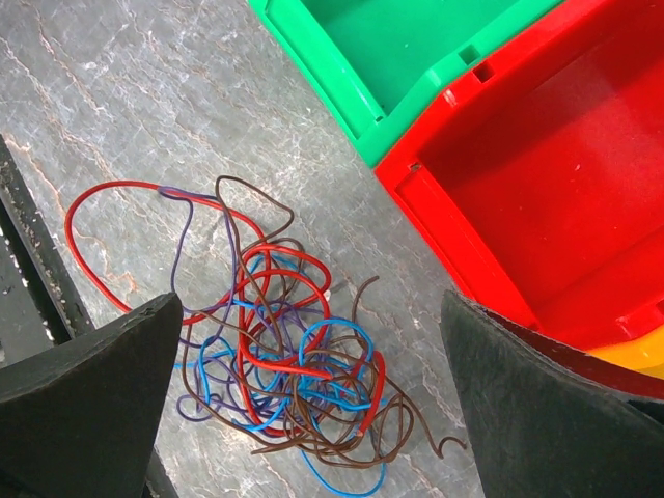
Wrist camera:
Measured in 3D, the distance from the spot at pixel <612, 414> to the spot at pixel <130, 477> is 4.1 in.
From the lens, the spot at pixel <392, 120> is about 8.3 in away.
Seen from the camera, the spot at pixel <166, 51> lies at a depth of 11.5 in.
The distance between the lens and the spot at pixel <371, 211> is 10.5 in.
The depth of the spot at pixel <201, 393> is 11.1 in.
